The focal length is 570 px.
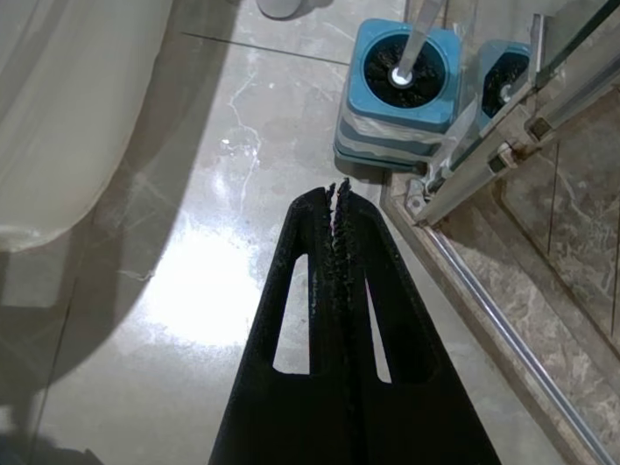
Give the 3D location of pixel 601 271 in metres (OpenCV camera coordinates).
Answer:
(0.328, 0.044, 0.665)

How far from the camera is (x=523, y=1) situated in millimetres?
735

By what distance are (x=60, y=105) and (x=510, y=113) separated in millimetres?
367

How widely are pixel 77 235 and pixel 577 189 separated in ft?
1.941

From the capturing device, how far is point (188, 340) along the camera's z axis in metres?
0.632

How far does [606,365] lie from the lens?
639 millimetres

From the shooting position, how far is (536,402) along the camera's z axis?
61.9 centimetres

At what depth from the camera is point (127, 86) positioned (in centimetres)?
62.3

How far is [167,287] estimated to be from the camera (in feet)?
2.109

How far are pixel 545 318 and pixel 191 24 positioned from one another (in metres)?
0.550

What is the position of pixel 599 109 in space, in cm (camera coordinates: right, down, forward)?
(35.0, -15.1, 71.4)

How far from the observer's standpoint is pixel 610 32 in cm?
29.4

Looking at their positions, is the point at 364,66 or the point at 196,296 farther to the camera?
the point at 196,296

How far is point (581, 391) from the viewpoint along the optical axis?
61.4 centimetres

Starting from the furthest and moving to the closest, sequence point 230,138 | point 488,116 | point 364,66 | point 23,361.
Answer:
point 230,138 → point 23,361 → point 364,66 → point 488,116

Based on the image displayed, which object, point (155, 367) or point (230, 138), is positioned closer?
point (155, 367)

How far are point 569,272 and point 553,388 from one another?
0.134m

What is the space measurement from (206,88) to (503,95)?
0.393 m

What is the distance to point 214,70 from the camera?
27.93 inches

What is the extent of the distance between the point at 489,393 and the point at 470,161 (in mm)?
298

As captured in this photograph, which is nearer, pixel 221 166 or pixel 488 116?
pixel 488 116

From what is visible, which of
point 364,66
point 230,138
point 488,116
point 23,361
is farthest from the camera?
point 230,138

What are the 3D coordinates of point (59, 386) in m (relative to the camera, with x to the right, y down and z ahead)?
(-0.279, 0.170, 0.608)
